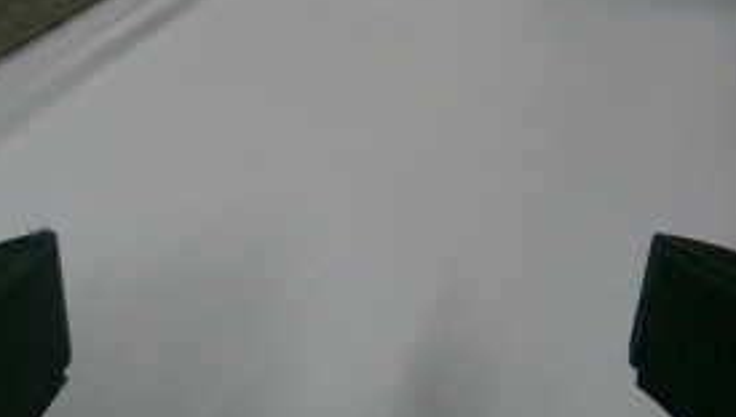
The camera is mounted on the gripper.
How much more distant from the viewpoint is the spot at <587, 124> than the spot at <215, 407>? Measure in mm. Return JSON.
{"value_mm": 113}
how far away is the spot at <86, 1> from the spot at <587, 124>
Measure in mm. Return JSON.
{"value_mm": 212}
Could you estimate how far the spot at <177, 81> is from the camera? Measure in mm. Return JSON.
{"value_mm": 215}
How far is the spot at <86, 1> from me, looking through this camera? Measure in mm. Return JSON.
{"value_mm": 229}
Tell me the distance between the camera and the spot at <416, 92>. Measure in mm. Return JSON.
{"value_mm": 241}
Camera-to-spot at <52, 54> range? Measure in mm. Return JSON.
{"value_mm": 210}
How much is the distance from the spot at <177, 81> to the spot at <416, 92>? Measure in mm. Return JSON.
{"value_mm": 95}
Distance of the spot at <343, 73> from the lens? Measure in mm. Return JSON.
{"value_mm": 240}
